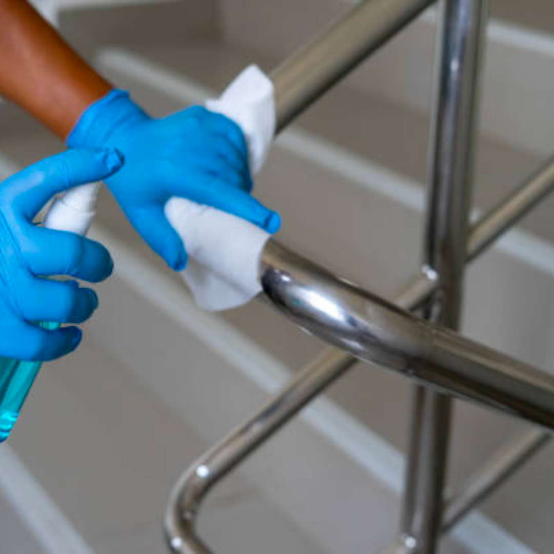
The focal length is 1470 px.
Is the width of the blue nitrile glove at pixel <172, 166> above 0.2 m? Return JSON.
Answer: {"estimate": false}
